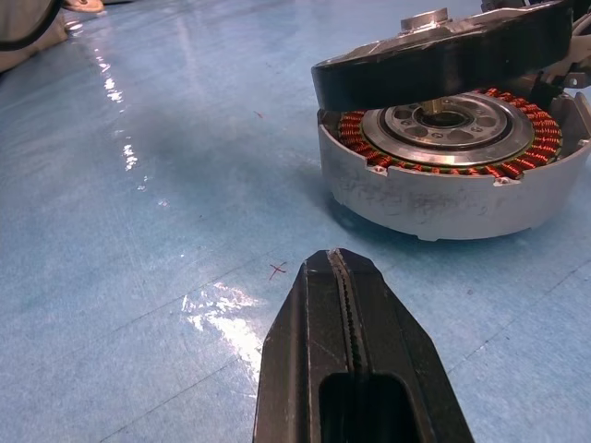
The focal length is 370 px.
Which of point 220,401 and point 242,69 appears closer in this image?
point 220,401

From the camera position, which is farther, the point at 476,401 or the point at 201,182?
the point at 201,182

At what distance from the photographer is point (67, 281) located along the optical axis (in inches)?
5.79

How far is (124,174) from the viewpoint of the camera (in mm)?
202

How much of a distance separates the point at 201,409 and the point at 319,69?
114 millimetres

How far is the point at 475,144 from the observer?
0.419 ft

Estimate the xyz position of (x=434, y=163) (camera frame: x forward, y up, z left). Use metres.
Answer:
(0.122, 0.019, -0.048)

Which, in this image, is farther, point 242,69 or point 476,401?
point 242,69

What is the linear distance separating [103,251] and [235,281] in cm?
6.5

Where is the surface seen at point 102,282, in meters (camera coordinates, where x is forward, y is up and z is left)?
(0.144, -0.024, 0.075)

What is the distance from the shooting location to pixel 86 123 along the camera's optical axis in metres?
0.264

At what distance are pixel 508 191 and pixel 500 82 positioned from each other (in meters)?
0.032

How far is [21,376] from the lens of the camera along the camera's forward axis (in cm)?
11.8

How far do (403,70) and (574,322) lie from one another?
0.294 ft

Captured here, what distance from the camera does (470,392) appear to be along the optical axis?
9.5 cm

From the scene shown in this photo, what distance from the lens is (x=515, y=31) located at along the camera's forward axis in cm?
9.2

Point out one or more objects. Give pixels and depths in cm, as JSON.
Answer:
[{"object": "motor housing", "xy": [443, 190], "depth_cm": 11.2}, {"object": "blue table cover", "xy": [139, 278], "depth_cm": 14.3}]

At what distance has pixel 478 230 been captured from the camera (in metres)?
0.118
